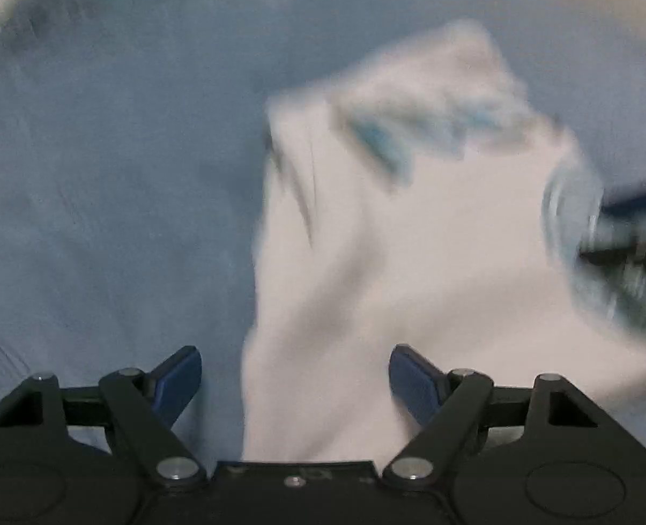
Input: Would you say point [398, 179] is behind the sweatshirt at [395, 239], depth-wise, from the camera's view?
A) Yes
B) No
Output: A
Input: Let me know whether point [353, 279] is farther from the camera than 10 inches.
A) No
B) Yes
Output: A
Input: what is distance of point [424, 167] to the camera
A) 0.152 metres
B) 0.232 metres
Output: B
